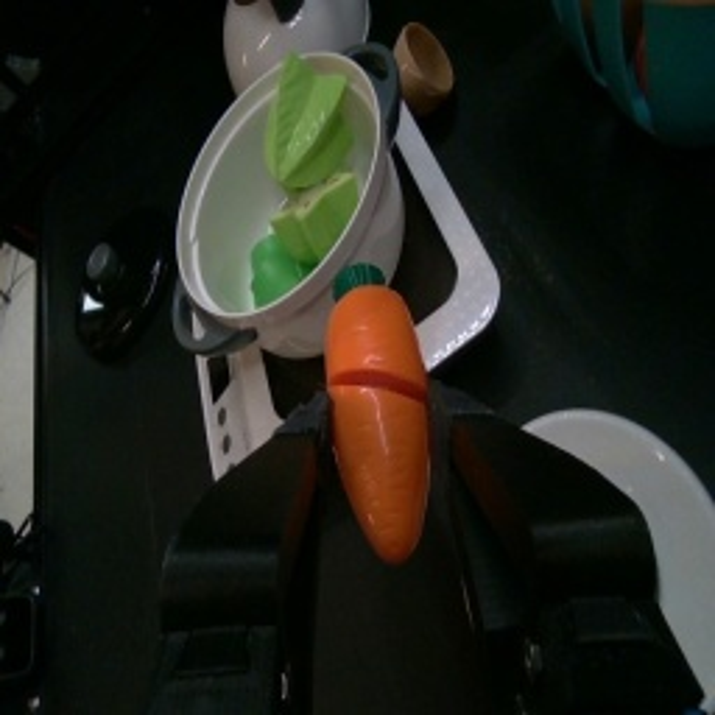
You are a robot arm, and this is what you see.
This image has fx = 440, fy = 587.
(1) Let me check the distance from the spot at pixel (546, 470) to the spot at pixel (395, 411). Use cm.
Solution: Approximately 5.0 cm.
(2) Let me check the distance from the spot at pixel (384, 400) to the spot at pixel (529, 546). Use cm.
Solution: Approximately 6.1 cm.
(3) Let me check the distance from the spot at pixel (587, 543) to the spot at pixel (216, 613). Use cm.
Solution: Approximately 6.1 cm.
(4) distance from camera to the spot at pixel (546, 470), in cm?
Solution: Approximately 8.7 cm.
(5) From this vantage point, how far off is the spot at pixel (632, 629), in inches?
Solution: Approximately 2.7 in.
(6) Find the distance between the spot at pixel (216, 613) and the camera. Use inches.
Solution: Approximately 2.8 in.
